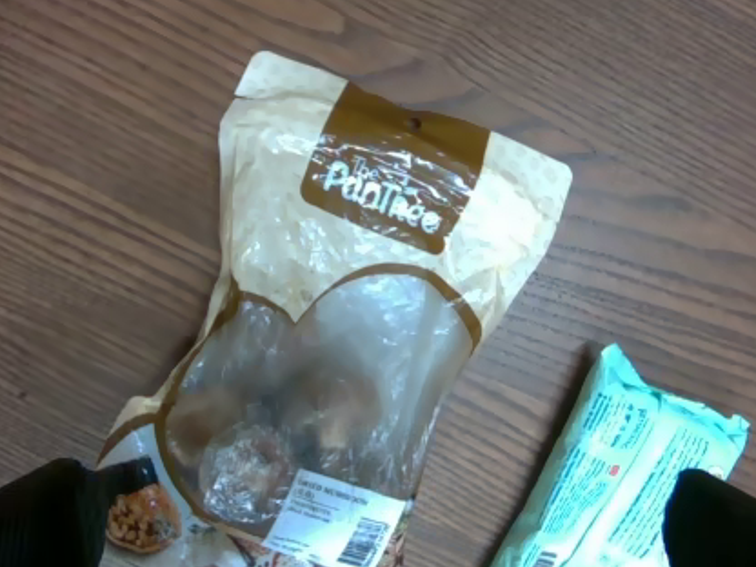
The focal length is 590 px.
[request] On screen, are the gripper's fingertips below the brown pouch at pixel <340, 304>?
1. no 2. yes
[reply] 2
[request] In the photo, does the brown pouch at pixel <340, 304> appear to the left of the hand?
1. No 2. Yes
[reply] 2
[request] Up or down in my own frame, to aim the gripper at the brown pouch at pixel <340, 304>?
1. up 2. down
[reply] 2
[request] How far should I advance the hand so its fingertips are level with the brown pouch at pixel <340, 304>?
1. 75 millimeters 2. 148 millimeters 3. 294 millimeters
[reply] 2
